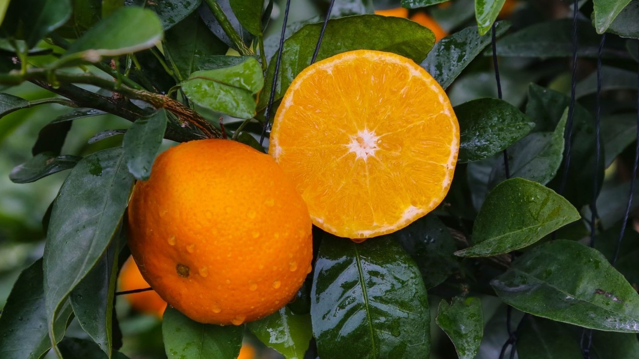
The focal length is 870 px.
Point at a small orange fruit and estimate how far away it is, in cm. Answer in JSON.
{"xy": [367, 141], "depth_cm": 34.0}
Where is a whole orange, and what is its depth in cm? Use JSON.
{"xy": [221, 232], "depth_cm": 31.0}
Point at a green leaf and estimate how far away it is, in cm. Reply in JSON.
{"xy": [82, 225], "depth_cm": 31.5}
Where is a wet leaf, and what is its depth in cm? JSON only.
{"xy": [574, 290], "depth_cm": 34.8}
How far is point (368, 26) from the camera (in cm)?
35.7
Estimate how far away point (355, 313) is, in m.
0.342
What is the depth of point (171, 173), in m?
0.316
